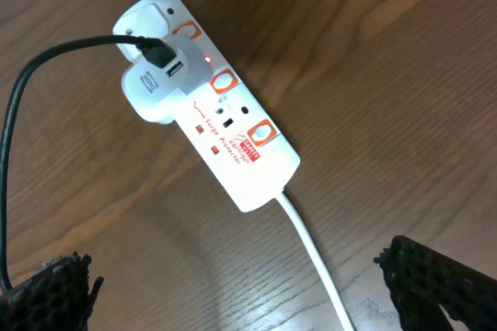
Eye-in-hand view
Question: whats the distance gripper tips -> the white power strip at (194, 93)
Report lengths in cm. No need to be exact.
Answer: 17 cm

